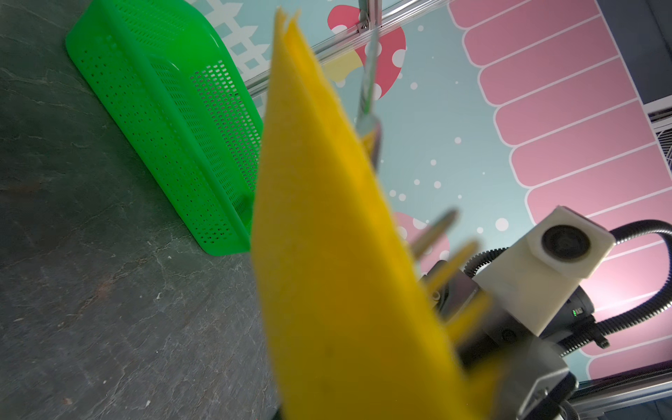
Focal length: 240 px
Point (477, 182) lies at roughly 61.0 cm from the camera.
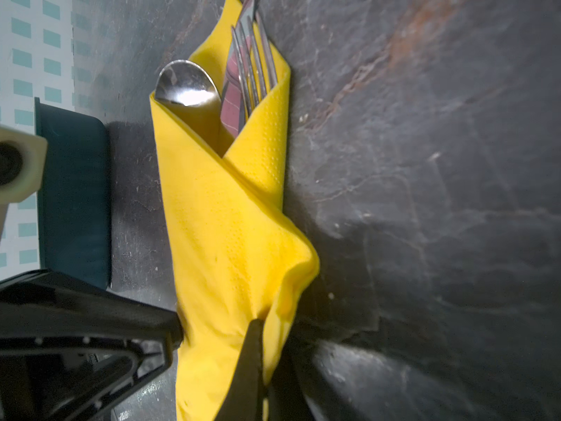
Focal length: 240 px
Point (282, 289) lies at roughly 7.8 cm from the camera.
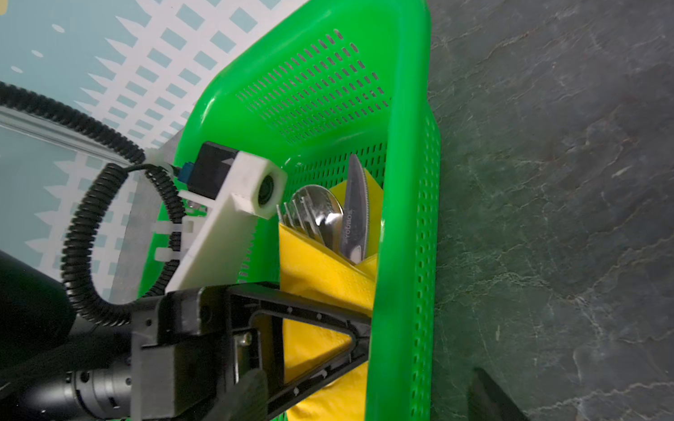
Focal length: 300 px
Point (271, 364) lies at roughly 16.0 cm from the camera.
